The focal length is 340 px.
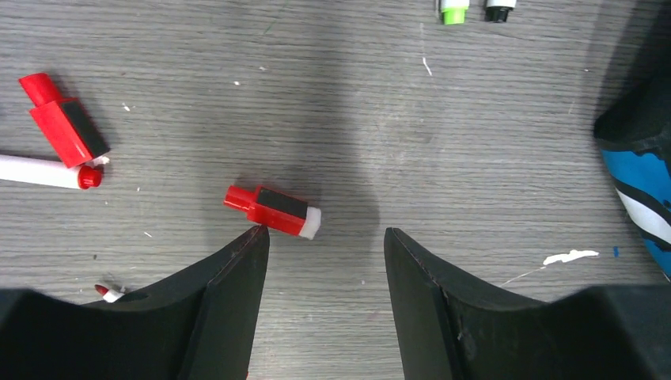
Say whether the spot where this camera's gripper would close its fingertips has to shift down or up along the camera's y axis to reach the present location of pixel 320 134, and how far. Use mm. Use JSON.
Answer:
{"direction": "up", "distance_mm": 44}

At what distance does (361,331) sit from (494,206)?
9.5 centimetres

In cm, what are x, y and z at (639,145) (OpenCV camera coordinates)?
(12.6, -2.0, 13.8)

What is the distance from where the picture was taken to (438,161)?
0.509 feet

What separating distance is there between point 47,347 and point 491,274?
18.6 cm

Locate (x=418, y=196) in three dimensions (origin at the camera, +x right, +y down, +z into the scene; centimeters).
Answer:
(4.1, 0.1, 16.0)

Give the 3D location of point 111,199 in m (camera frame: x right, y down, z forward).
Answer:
(-0.095, 0.002, 0.146)

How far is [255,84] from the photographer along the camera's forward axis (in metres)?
0.14

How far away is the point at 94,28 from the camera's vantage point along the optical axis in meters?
0.12

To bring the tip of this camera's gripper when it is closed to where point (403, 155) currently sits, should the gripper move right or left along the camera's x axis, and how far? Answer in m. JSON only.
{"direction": "right", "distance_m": 0.035}

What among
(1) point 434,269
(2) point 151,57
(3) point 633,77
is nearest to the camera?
(1) point 434,269

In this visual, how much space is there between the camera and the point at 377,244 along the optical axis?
0.17m

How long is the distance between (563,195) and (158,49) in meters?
0.19

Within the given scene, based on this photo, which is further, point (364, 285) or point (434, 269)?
point (364, 285)

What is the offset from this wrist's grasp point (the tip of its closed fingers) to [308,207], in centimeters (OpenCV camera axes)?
(-0.7, -1.2, 0.4)

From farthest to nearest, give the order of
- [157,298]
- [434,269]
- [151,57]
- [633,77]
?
[633,77], [151,57], [434,269], [157,298]

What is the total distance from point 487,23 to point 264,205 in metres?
0.12

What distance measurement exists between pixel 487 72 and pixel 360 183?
0.07 metres

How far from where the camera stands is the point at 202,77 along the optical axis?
0.13 m

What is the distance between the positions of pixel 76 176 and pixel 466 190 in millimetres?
166

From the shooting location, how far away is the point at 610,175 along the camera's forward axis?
16.7 cm

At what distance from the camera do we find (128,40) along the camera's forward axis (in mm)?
126

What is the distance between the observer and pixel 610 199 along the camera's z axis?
6.78 inches

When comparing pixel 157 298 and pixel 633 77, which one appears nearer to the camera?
pixel 157 298

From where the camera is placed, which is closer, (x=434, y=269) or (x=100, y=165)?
(x=434, y=269)

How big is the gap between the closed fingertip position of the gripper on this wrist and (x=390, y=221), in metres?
0.04

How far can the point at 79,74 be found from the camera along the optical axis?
128mm
